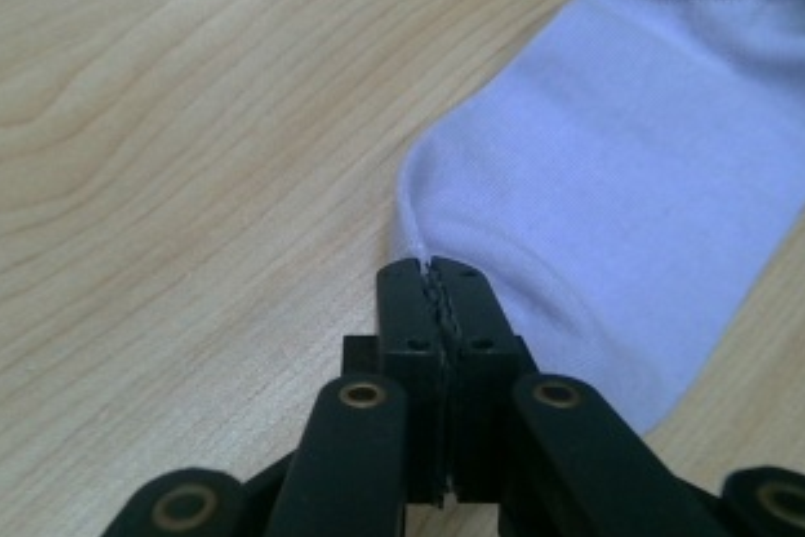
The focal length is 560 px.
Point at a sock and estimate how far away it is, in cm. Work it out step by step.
Location: (615, 179)
Edges: (528, 46), (778, 242)
Size in pixels = √((778 - 528)² + (242 - 46)²) = 318 px
Actual size ≈ 8.1 cm
Depth = focal length × actual size / size in pixels = 560 × 8.1 / 318 = 14.3 cm
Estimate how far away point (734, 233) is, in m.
0.13
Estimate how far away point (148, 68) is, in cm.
14.8
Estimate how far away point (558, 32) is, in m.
0.16
